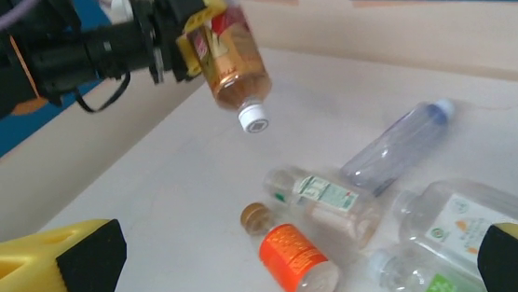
Q: For the fingers to point straight at the orange-labelled bottle near (296, 262), how much horizontal and vertical travel is needed in cm?
A: Shift it 0.3 centimetres left and 24.3 centimetres down.
Q: How far must I push the gripper forward so the fingertips line up with the orange-labelled bottle near (296, 262) in cm?
A: Approximately 19.9 centimetres.
